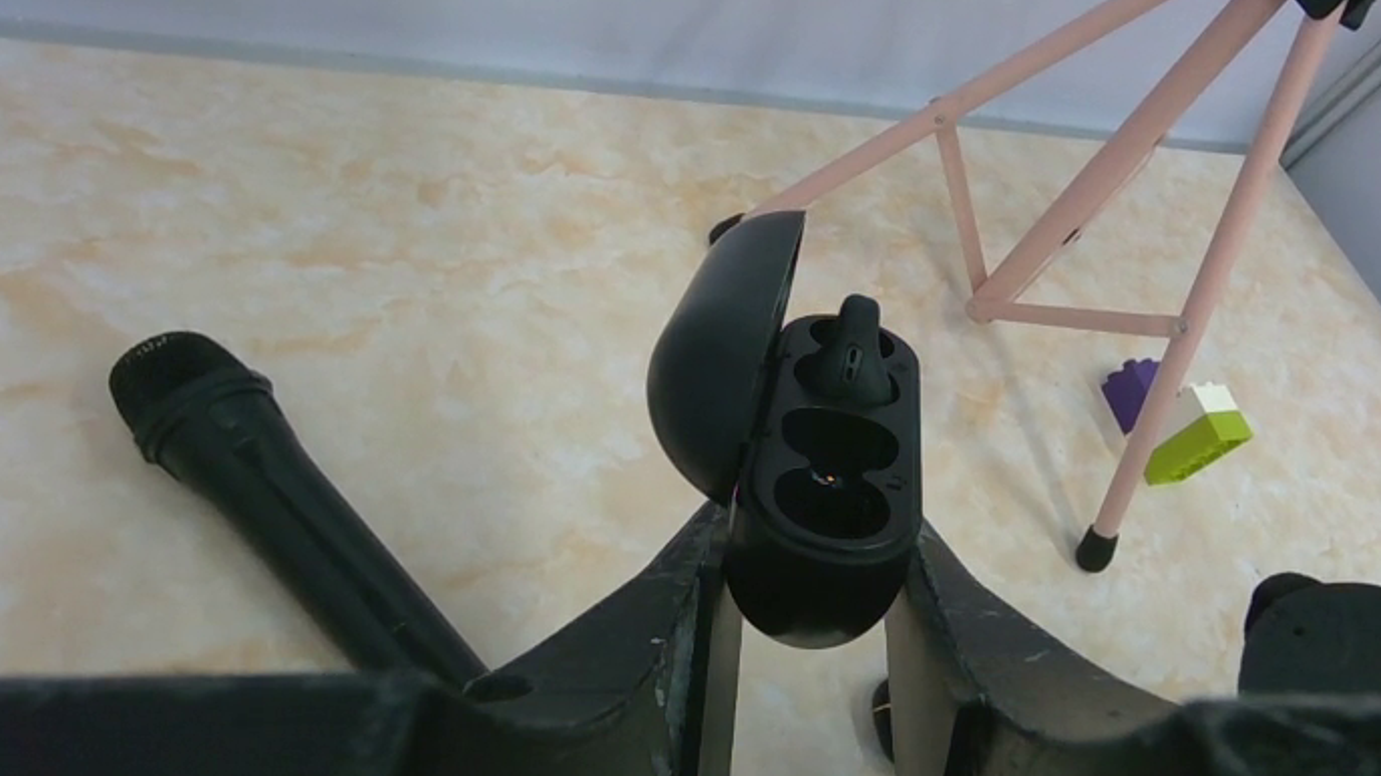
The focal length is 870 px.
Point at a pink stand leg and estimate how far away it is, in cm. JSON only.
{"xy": [1313, 39], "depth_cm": 36.0}
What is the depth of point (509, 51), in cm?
54.0
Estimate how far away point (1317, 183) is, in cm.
93.9
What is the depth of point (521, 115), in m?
0.523
